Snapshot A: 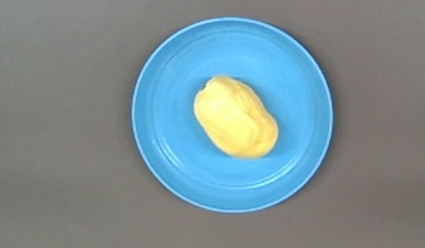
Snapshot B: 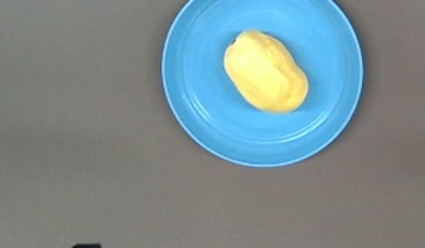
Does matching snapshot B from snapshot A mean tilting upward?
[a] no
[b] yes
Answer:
[a] no
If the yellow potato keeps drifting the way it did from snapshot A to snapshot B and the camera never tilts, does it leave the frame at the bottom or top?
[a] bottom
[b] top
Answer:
[b] top
